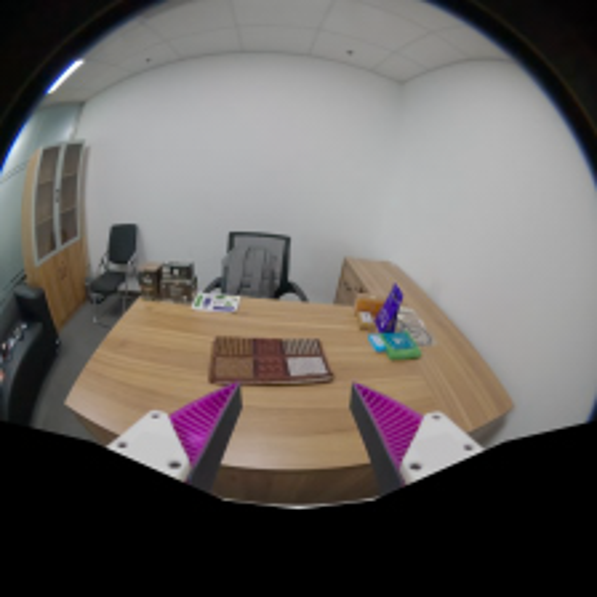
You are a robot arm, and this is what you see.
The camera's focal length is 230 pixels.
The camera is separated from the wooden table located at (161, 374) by 552 mm.
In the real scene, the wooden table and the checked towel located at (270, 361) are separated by 330 mm, point to point.
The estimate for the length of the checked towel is 346 mm.
